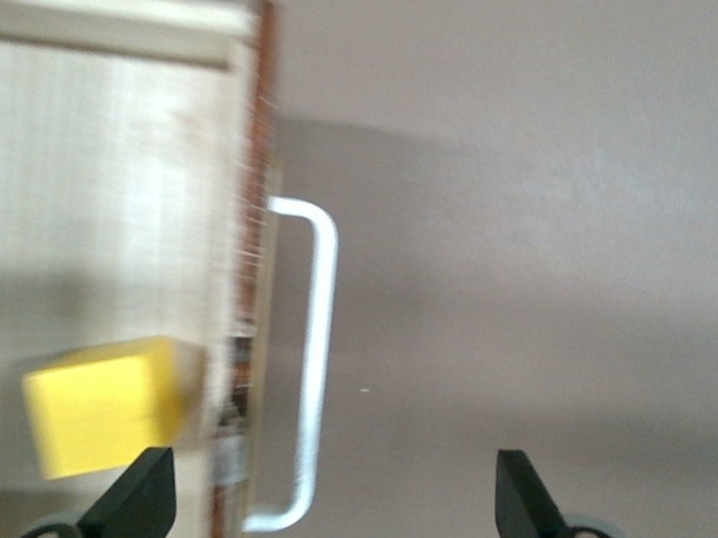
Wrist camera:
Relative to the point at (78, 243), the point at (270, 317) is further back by 6.0in.
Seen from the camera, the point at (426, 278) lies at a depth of 16.7in.
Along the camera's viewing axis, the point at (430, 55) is 16.2in out.
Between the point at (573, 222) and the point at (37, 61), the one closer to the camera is the point at (37, 61).
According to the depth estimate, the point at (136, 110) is 10.7in from the camera.
